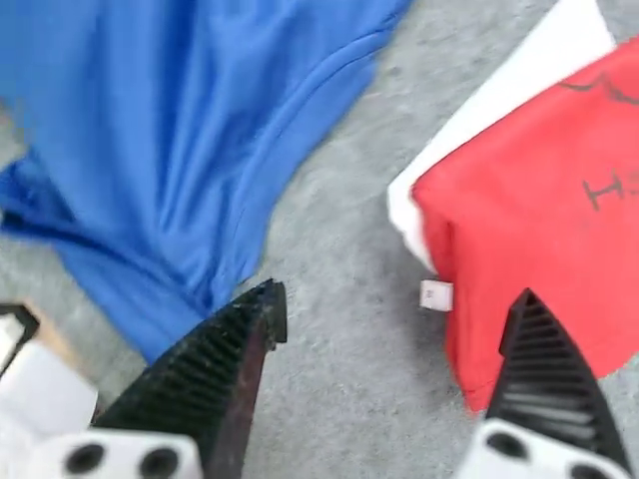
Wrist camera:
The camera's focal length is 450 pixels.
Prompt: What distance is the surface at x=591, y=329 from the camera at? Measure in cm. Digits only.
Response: 23.5

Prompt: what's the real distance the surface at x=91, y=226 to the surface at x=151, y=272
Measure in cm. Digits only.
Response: 3.5

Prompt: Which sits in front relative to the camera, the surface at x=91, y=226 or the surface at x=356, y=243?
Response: surface at x=91, y=226

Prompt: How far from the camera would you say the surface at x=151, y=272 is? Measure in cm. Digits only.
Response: 22.1

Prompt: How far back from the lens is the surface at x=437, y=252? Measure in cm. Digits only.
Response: 21.3

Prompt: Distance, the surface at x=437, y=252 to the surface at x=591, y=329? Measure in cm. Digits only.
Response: 9.7

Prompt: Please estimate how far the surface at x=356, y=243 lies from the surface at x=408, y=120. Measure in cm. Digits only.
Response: 6.9

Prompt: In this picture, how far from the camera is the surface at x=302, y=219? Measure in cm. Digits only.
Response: 23.2

